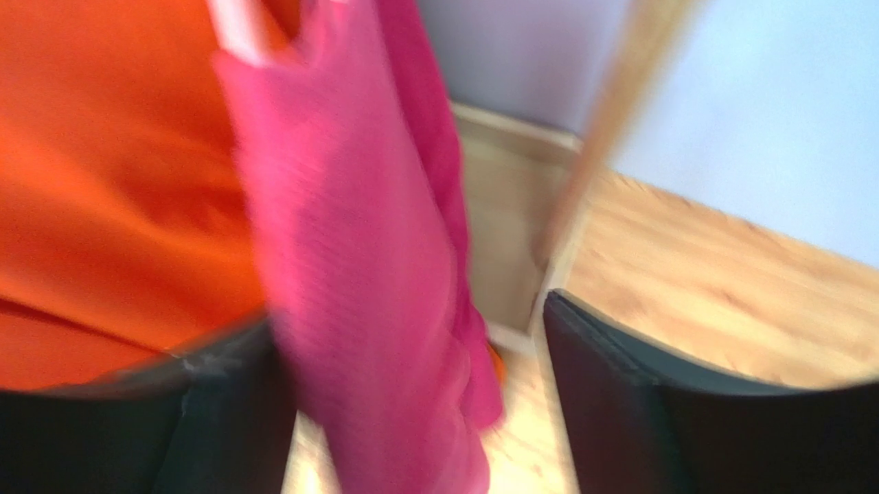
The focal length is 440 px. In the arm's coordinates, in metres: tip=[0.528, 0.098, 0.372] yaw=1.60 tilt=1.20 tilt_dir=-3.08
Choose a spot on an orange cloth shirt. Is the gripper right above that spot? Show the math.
Orange cloth shirt: at (129, 280)
Going straight down, the gripper lands at: (465, 361)
Offset right in the image ≈ -0.174 m
Offset up in the image ≈ 0.027 m
Image right, in the arm's axes = (cos(yaw), sin(yaw)) = (cos(1.60), sin(1.60)) = (-0.029, 1.000)
Image up, in the arm's axes = (-sin(yaw), cos(yaw)) = (-1.000, -0.029)
Move = offset right × image right + offset up × image up = -0.174 × (-0.029, 1.000) + 0.027 × (-1.000, -0.029) = (-0.022, -0.175) m
New position = tip + move = (0.528, 0.098) + (-0.022, -0.175) = (0.506, -0.077) m
Length of the move = √((-0.022)² + (-0.175)²) = 0.176 m
Lined up (within 0.02 m)? 0.176 ≥ 0.02, so no
